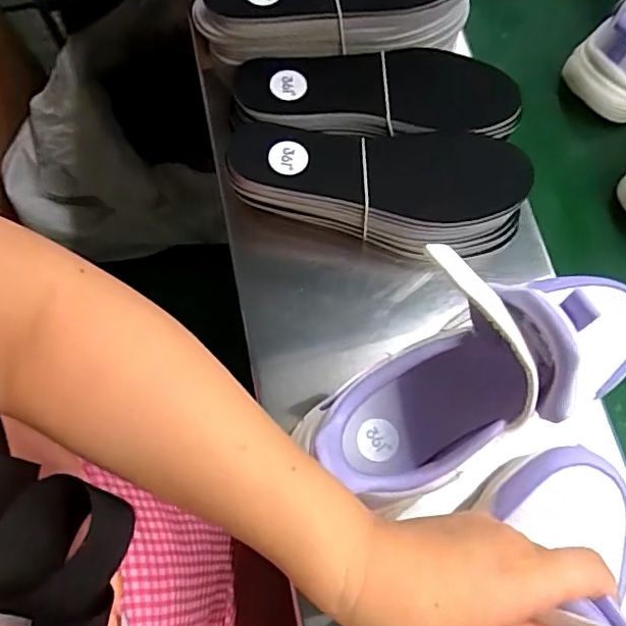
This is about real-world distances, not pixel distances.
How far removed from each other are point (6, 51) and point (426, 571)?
126.0 cm

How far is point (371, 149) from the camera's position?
0.409 meters

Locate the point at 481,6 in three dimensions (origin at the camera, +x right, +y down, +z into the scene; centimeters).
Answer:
(17.1, -30.5, 55.4)

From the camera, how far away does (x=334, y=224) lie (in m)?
0.420

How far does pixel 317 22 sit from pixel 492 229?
0.194 m

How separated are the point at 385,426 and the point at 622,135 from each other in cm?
35.4

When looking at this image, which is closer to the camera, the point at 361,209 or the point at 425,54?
the point at 361,209

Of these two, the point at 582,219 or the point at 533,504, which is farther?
the point at 582,219

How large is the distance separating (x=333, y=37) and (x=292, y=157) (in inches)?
3.97

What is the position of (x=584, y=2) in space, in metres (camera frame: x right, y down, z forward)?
(0.291, -0.329, 0.581)

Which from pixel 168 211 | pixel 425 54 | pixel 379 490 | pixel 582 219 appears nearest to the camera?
pixel 379 490

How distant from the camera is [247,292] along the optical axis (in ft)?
1.372

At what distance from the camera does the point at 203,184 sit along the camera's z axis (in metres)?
1.097

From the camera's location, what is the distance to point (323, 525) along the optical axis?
0.237 metres

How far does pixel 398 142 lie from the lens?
1.348 feet

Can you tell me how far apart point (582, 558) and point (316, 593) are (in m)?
0.113

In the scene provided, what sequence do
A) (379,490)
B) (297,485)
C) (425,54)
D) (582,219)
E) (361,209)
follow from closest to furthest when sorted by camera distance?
(297,485) < (379,490) < (361,209) < (425,54) < (582,219)

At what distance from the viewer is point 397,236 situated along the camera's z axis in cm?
40.5

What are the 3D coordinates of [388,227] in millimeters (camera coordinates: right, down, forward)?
(56, -60, 399)

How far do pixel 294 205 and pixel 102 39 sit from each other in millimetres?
957

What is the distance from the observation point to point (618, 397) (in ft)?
1.360

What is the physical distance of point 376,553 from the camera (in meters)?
0.232
